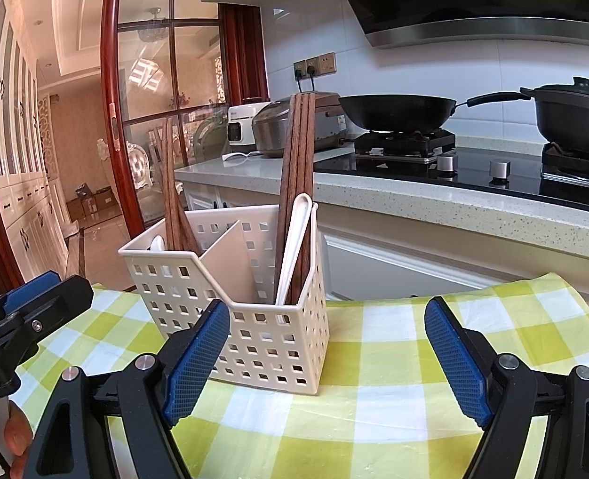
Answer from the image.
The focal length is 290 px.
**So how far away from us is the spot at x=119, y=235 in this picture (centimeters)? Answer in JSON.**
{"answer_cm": 329.3}

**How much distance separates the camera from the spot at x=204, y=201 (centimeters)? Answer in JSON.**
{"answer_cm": 105.8}

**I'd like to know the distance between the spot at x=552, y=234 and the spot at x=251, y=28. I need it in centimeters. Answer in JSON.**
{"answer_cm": 165.4}

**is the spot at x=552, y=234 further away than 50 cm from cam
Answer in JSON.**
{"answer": false}

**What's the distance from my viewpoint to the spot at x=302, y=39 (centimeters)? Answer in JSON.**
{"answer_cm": 113.3}

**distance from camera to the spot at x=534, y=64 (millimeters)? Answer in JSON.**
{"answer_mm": 512}

